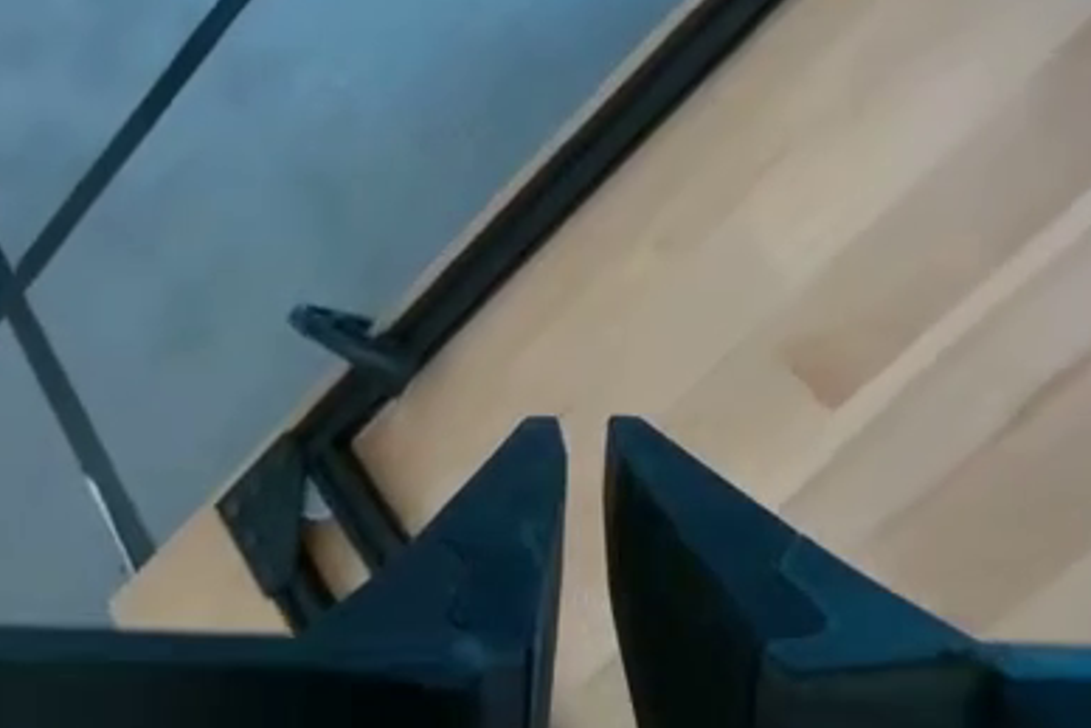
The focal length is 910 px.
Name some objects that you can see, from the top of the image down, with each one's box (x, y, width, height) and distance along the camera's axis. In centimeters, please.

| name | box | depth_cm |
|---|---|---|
| black metal bracket | [290, 304, 123, 92] | 45.0 |
| black metal bracket | [217, 438, 89, 158] | 46.6 |

